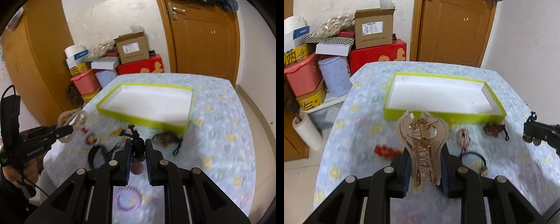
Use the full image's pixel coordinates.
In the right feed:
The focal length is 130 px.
Relative to the camera, the green-rimmed tray at (496,98) sits at a depth of 306 millimeters.
Relative to the camera, the floral tablecloth at (519,135) sits at a depth of 257 millimeters.
Relative to the camera, the point at (375,112) sits at a depth of 272 millimeters.
